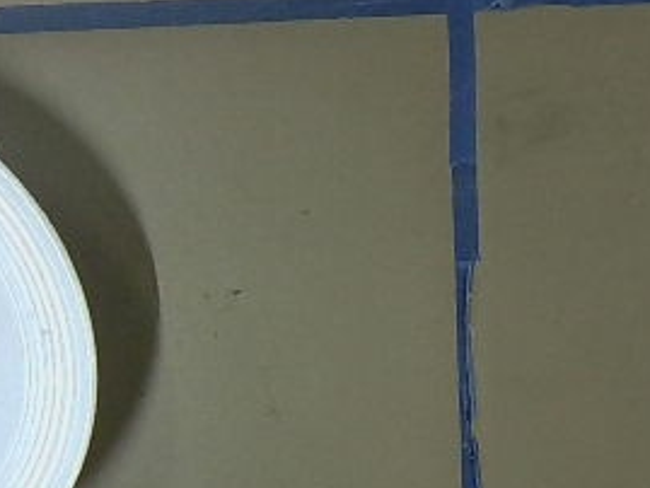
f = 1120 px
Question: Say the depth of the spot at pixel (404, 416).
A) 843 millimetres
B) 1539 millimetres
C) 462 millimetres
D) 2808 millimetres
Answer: C) 462 millimetres

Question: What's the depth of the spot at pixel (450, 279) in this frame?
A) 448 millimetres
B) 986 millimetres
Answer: A) 448 millimetres

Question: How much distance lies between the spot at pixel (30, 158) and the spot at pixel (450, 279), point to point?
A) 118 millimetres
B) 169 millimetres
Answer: B) 169 millimetres

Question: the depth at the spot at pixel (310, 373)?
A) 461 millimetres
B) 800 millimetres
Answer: A) 461 millimetres

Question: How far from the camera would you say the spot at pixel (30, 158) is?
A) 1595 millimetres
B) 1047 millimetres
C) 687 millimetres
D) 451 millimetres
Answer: D) 451 millimetres

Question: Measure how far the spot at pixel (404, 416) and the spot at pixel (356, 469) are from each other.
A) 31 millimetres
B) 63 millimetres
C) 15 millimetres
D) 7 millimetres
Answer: A) 31 millimetres

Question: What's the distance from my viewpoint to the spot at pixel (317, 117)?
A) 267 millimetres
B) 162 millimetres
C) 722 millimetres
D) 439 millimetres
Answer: D) 439 millimetres

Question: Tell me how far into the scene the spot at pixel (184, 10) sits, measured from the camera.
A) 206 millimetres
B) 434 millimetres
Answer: B) 434 millimetres

